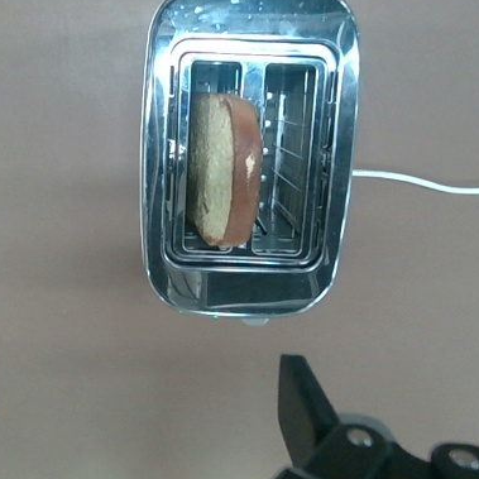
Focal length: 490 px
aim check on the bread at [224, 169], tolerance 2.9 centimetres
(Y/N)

N

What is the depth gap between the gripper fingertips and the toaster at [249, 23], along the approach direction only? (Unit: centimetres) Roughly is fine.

19 centimetres

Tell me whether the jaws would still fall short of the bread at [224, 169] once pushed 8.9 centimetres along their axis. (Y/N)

Y

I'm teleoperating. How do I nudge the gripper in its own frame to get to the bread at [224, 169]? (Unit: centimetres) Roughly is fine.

5 centimetres right, then 5 centimetres up, then 16 centimetres forward

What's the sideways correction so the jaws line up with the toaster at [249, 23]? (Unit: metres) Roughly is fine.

0.07 metres right

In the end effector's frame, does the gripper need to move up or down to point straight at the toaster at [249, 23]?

up

